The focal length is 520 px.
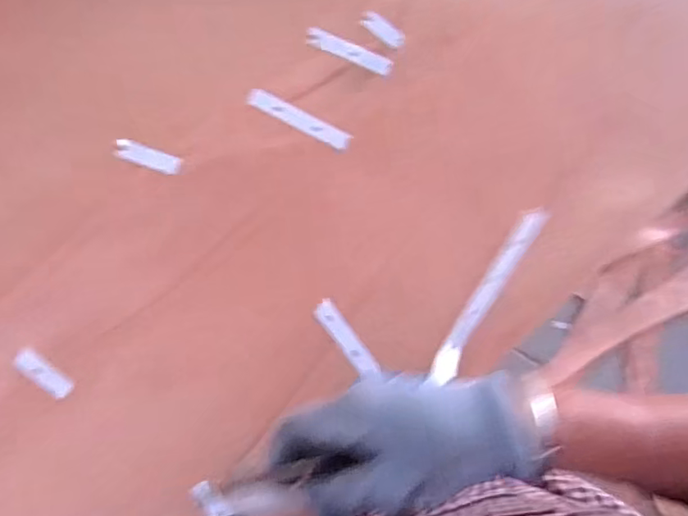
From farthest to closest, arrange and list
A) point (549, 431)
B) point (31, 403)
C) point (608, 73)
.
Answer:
point (608, 73) → point (31, 403) → point (549, 431)

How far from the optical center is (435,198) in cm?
41.7

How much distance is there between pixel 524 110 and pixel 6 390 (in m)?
0.441

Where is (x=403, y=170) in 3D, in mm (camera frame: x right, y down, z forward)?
(47, -70, 417)

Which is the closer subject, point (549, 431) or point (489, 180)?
point (549, 431)

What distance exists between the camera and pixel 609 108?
0.423 m

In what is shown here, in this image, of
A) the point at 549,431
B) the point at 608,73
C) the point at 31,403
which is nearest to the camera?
the point at 549,431

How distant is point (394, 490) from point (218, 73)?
1.051 ft

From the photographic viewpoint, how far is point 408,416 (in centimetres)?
25.8

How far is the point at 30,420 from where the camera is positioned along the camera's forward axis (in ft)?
1.227

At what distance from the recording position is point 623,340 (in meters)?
1.273

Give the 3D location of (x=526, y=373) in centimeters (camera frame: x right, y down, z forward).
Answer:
(43.6, 27.7, 125.0)

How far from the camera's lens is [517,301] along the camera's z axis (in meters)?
0.414

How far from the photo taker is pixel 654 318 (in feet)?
4.185

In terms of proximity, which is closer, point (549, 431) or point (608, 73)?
point (549, 431)

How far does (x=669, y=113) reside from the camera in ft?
1.434

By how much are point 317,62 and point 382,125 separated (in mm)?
71

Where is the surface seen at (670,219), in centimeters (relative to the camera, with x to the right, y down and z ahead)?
(79.3, -9.4, 126.8)

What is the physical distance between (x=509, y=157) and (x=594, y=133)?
0.073 meters

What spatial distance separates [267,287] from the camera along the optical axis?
0.409 metres

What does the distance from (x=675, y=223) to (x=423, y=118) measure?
1.135 metres

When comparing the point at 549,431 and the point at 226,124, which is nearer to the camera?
the point at 549,431

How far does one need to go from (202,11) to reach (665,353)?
1316mm
